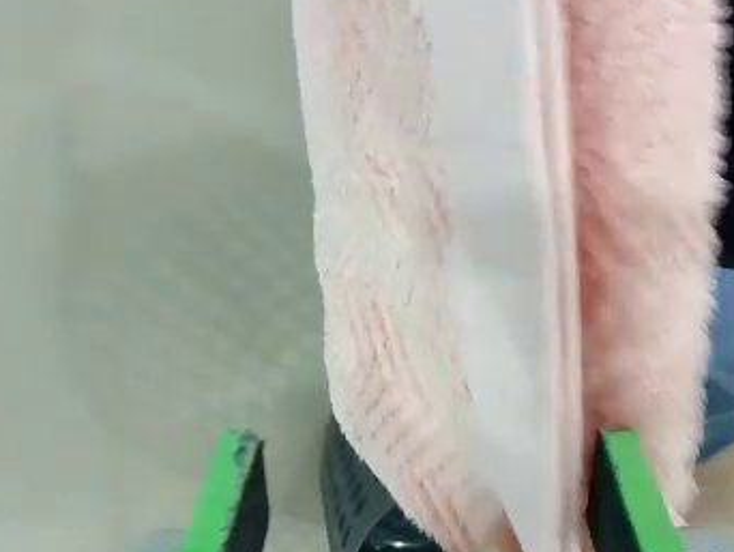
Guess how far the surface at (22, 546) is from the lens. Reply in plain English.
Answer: In camera coordinates, the surface at (22, 546) has a depth of 58.0 cm.
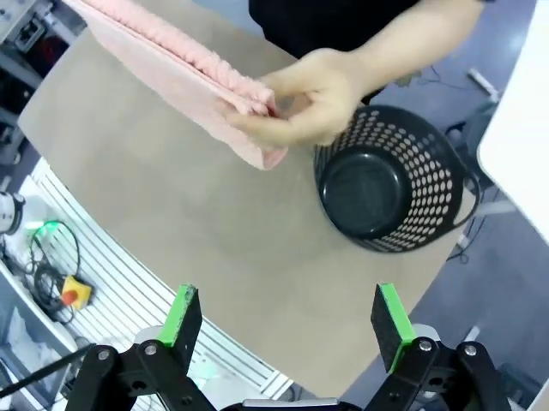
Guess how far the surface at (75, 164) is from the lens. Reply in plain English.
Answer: In camera coordinates, the surface at (75, 164) has a depth of 68.2 cm.
